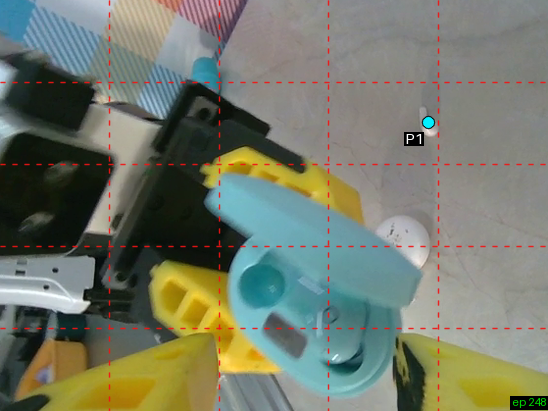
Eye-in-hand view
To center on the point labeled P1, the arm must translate right.
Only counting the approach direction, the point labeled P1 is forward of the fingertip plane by 25 cm.
